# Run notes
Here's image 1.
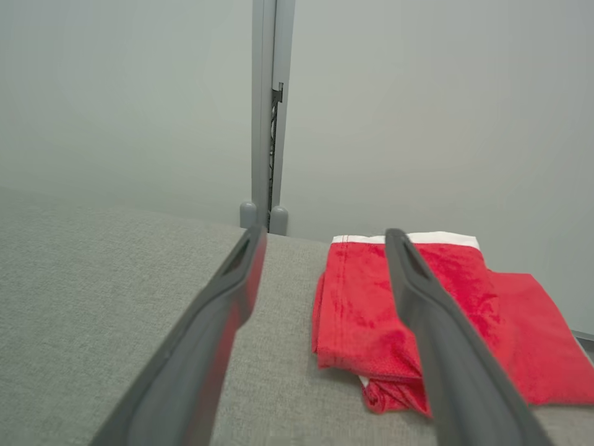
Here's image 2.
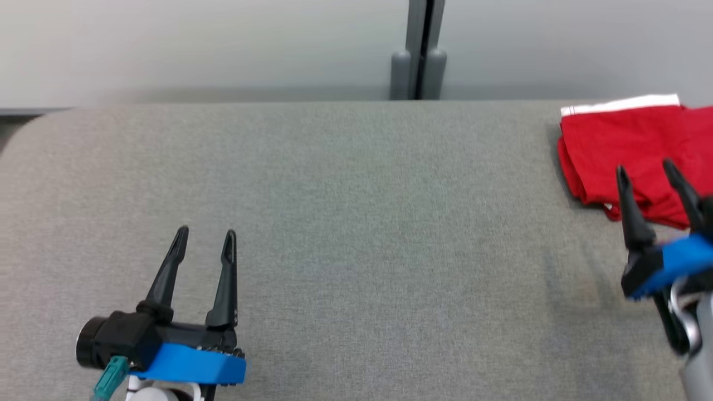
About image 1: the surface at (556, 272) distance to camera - 601 millimeters
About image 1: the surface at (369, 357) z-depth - 199 millimeters
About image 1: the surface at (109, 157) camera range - 706 millimeters
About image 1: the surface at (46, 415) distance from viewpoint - 195 millimeters
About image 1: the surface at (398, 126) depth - 532 millimeters
